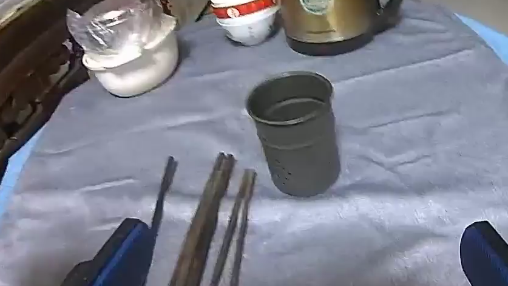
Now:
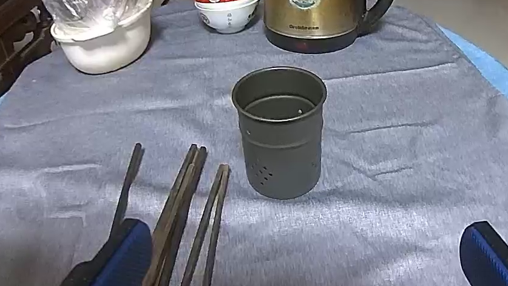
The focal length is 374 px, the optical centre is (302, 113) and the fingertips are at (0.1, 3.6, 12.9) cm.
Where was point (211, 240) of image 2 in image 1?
[239, 239]
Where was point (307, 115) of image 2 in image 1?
[315, 116]
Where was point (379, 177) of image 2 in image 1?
[397, 169]
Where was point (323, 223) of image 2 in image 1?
[343, 216]
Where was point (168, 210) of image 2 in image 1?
[199, 215]
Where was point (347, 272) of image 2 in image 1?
[365, 261]
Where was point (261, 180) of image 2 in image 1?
[283, 180]
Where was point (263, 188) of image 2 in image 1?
[285, 187]
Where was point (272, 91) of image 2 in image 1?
[285, 96]
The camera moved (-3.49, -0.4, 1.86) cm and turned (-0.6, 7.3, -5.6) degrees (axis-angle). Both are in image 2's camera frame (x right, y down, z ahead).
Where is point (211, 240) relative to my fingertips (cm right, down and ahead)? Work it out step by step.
In image 1: (239, 239)
Lens distortion: small
With the camera's turn undone = (239, 239) rotated by (0.6, -7.3, 5.6) degrees = (177, 229)
Parallax in x = 177 − 211 = -34 px
Pixels from centre = 177 − 302 = -125 px
Depth = (focal length × move right − pixels from centre × move ahead) ÷ parallax = (374 × (-3.49) − (-125) × 1.86) ÷ (-34) = (-1305.26 − (-232.5)) ÷ (-34) = -1072.76 ÷ (-34) = 31.6 cm
Right of the camera ≈ -8.1 cm
Down from the camera ≈ 11.4 cm
Offset = (right, down, depth) − fingertips = (-8.1, 11.4, 31.6) − (0.1, 3.6, 12.9) = (-8.2, 7.8, 18.7) cm
Would the fingertips close on that exact spot? no
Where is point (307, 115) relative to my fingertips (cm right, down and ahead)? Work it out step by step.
In image 1: (315, 116)
Lens distortion: small
With the camera's turn undone = (315, 116) rotated by (0.6, -7.3, 5.6) degrees = (267, 111)
Parallax in x = 267 − 307 = -40 px
Pixels from centre = 267 − 302 = -35 px
Depth = (focal length × move right − pixels from centre × move ahead) ÷ parallax = (374 × (-3.49) − (-35) × 1.86) ÷ (-40) = (-1305.26 − (-65.1)) ÷ (-40) = -1240.16 ÷ (-40) = 31.0 cm
Right of the camera = (x − centre x) × depth ÷ focal length = (307 − 302) × 31.0 ÷ 374 = 0.4 cm
Down from the camera = (y − centre y) × depth ÷ focal length = (115 − 113) × 31.0 ÷ 374 = 0.2 cm
Offset = (right, down, depth) − fingertips = (0.4, 0.2, 31.0) − (0.1, 3.6, 12.9) = (0.3, -3.4, 18.1) cm
Would the fingertips close on that exact spot? no
